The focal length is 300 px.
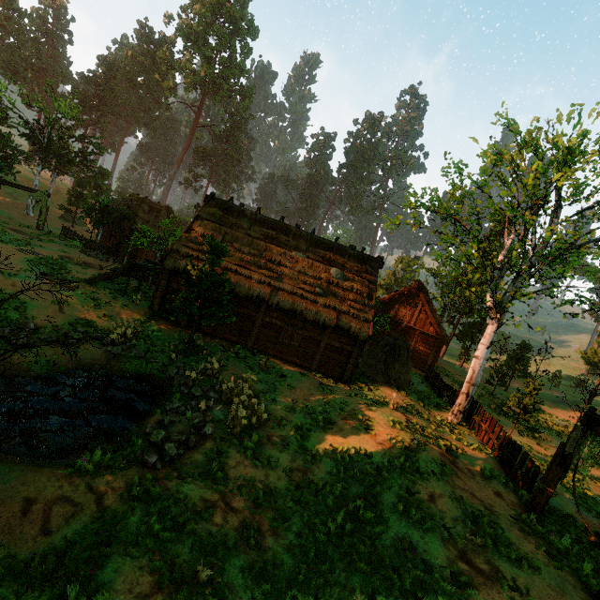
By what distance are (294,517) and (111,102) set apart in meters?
74.4

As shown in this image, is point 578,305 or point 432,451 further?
point 578,305

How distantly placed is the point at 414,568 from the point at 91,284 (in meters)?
20.7

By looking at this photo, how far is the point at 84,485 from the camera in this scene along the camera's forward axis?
739cm

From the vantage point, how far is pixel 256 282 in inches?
677

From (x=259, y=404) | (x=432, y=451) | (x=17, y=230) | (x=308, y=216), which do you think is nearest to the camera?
(x=432, y=451)

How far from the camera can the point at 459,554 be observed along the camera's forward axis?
7.25m

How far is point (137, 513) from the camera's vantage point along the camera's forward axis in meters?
6.96

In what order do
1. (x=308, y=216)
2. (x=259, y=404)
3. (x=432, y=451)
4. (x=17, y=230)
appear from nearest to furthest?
(x=432, y=451), (x=259, y=404), (x=17, y=230), (x=308, y=216)

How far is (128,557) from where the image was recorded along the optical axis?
19.6 feet

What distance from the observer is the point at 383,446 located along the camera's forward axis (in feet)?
36.0

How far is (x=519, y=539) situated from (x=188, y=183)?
69.2 meters

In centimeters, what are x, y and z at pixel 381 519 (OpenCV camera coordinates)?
(216, 584, 797)

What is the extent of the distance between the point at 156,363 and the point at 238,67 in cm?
6372

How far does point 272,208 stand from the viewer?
75.4 metres

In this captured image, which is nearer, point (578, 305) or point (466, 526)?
point (466, 526)

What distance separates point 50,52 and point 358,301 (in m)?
79.8

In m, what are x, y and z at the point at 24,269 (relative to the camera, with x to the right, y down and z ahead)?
(-15.72, -1.74, 17.14)

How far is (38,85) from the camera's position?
202ft

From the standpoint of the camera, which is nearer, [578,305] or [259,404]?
[259,404]

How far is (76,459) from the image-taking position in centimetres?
834

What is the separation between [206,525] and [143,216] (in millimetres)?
29905

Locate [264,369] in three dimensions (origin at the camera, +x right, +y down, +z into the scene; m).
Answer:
(-1.89, 3.75, 16.09)
